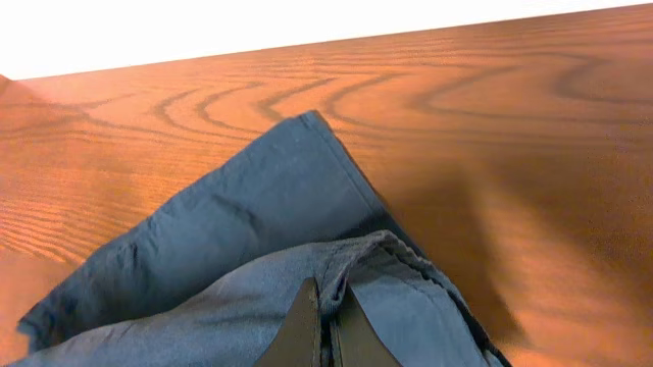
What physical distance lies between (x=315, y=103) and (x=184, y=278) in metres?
0.263

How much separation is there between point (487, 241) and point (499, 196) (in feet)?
0.141

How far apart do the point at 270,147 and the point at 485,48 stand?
0.875 feet

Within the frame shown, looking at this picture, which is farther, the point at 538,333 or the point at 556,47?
the point at 556,47

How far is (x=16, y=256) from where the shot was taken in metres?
0.513

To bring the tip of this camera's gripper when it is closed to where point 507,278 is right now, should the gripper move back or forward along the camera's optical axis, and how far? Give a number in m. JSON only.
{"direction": "forward", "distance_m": 0.179}

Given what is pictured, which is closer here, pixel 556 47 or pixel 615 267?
pixel 615 267

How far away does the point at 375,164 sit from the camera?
35.3cm

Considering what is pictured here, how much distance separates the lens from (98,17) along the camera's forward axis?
0.482m

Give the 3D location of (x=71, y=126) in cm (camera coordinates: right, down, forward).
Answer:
(-45.4, -10.0, 59.2)

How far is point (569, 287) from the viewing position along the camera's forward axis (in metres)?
0.257

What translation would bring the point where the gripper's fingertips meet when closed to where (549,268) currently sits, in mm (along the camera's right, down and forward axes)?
(184, 35, 171)

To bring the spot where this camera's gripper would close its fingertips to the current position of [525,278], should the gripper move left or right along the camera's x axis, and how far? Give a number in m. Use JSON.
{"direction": "right", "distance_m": 0.166}

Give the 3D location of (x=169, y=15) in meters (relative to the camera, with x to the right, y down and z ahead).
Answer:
(-0.210, -0.228, 0.449)

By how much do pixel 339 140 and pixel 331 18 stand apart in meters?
0.151

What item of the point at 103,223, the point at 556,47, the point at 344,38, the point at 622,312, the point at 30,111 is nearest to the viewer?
the point at 622,312

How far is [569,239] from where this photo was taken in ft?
0.880

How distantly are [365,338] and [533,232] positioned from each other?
27.5 centimetres

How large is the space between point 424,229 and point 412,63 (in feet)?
0.642

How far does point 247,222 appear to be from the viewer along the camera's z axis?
1.261 feet

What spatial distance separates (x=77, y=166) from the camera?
1.781 ft

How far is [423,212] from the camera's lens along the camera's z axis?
0.318m

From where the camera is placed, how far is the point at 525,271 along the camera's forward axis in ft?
0.889

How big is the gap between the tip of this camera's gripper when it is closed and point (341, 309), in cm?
2.1

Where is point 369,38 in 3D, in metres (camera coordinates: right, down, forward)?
(0.059, -0.182, 0.417)

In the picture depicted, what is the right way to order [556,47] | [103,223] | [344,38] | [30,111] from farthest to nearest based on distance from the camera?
1. [30,111]
2. [103,223]
3. [344,38]
4. [556,47]

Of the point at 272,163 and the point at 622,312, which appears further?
the point at 272,163
